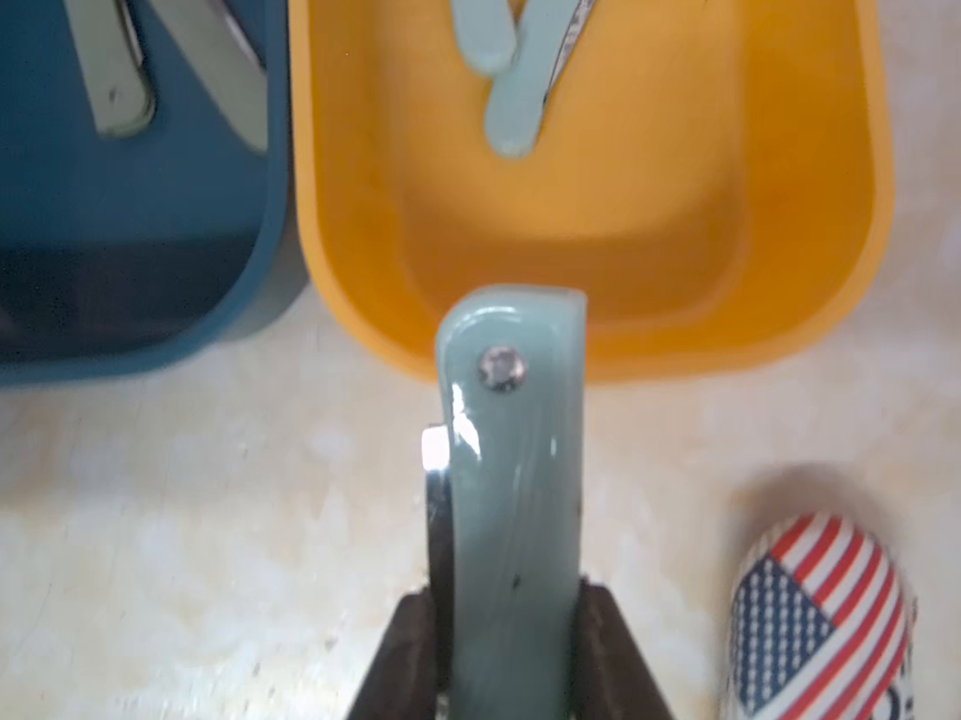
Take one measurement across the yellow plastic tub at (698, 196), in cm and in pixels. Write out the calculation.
Actual size ~ 16.7 cm
Edge pixels: (293, 92), (882, 78)
Size in pixels = sqrt((882 - 293)**2 + (92 - 78)**2) = 589 px
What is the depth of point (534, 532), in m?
0.09
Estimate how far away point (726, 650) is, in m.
0.21
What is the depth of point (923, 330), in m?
0.22
